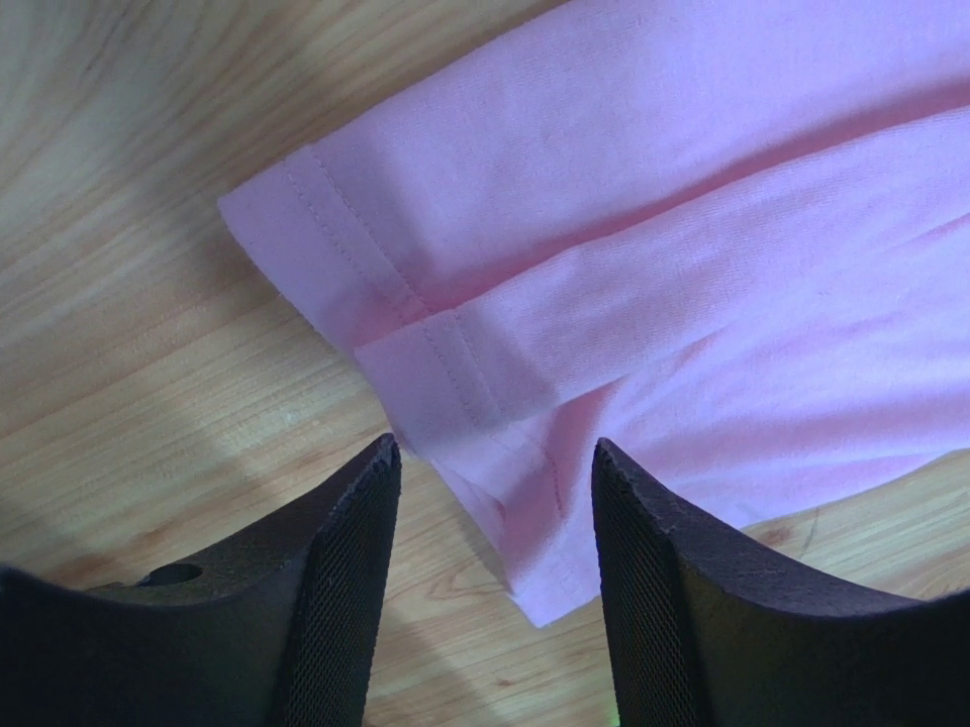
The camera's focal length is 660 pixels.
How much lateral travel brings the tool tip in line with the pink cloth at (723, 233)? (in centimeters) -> 5.4 centimeters to the right
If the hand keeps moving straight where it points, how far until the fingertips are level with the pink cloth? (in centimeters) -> 4.3 centimeters
